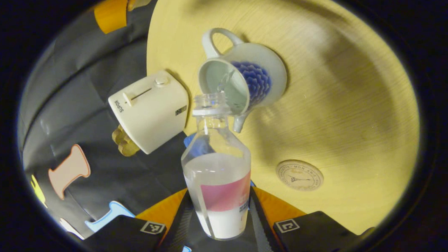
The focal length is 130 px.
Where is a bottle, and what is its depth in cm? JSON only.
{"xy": [215, 157], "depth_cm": 9.1}
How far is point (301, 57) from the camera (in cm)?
10.7
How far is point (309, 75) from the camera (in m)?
0.113
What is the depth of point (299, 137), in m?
0.168
